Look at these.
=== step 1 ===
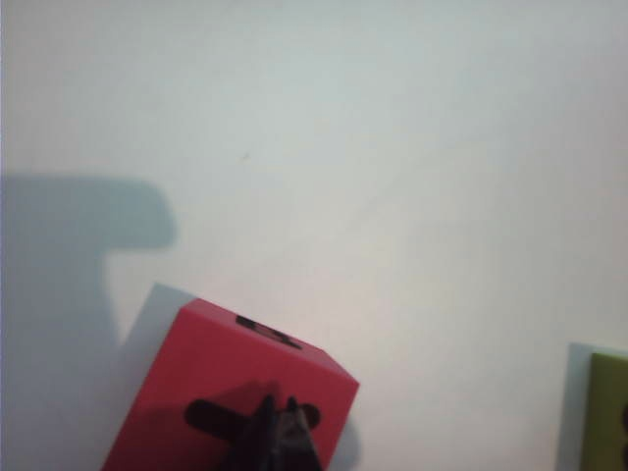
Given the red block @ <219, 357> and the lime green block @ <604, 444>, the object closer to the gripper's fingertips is the red block.
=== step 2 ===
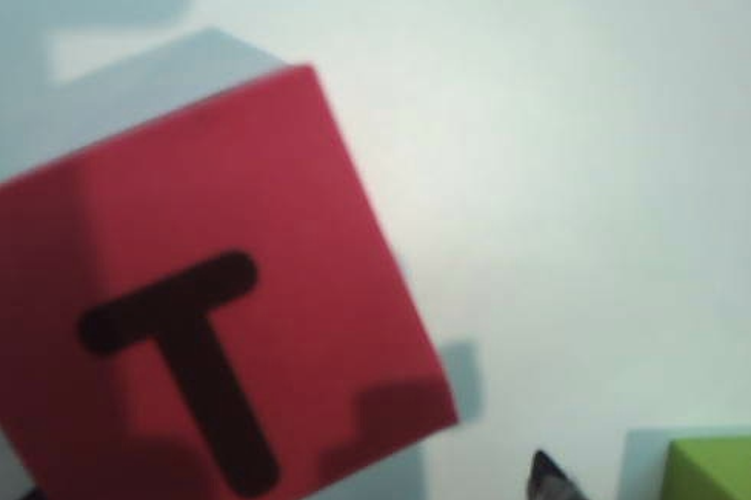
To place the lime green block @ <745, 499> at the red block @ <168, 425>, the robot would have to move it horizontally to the left in the image.
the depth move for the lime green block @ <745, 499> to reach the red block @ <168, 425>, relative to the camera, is closer
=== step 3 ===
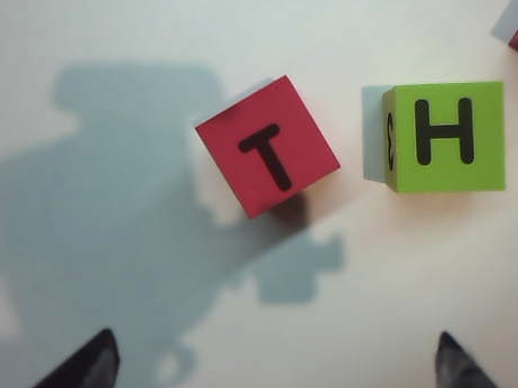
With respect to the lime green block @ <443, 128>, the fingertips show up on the left side of the frame.
